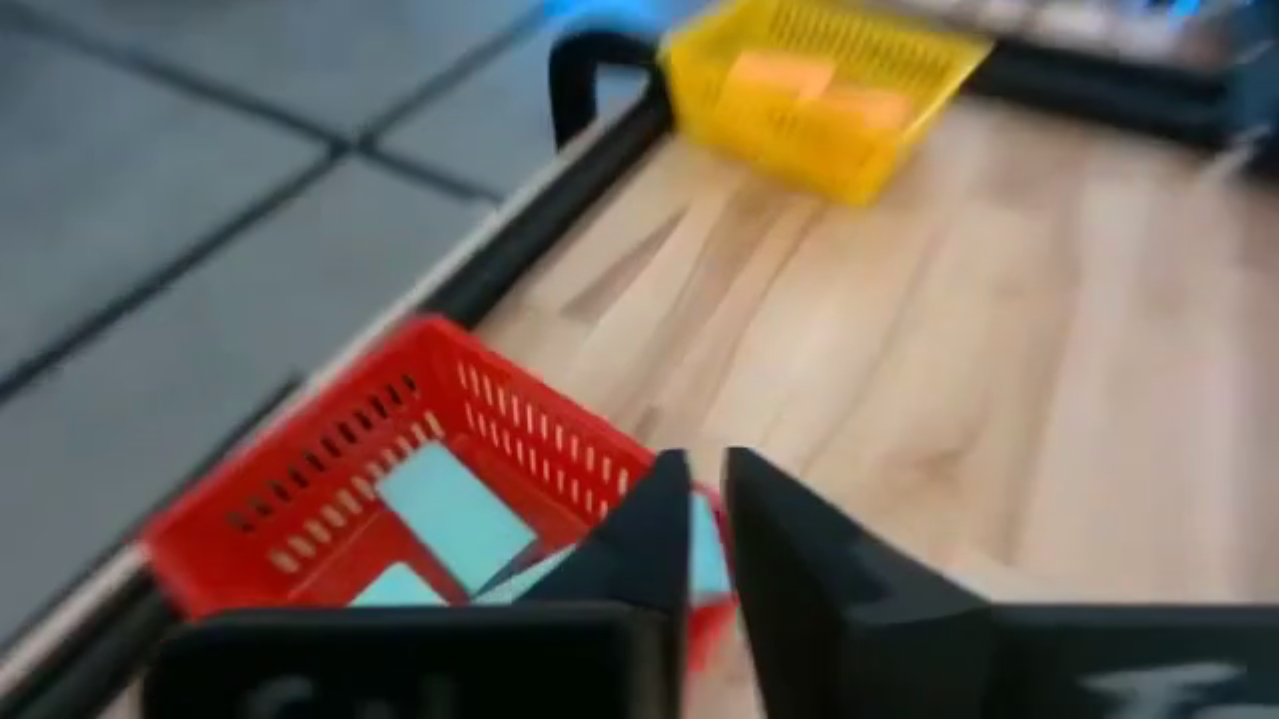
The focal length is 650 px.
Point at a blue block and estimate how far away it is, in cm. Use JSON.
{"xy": [468, 528], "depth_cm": 22.9}
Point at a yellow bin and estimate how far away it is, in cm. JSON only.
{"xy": [788, 128], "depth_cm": 35.4}
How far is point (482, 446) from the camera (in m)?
0.27
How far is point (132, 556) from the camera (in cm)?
22.9
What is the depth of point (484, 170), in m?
1.75
